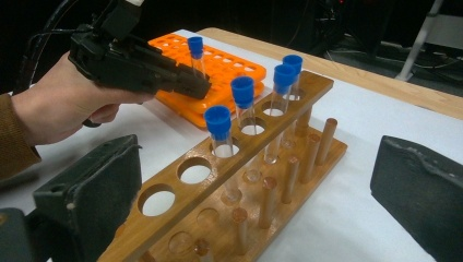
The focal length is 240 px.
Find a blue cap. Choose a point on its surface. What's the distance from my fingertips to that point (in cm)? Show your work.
Where the fingertips would meet: at (249, 144), depth ≈ 11.2 cm
Blue cap: at (244, 82), depth ≈ 16.7 cm
Ahead = object depth - fingertip depth = 16.7 - 11.2 = 5.5 cm
Right of the fingertips ≈ 0.0 cm
Down from the fingertips ≈ -4.1 cm
Straight-line distance = sqrt(ahead^2 + right^2 + down^2) = sqrt(5.5^2 + 0.0^2 + (-4.1)^2) = 6.9 cm
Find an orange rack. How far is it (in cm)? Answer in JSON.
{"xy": [227, 67], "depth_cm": 34.8}
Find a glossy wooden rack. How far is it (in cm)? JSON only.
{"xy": [208, 229], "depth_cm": 20.1}
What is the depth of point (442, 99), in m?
0.369
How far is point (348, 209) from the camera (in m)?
0.223
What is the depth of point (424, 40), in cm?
132.1
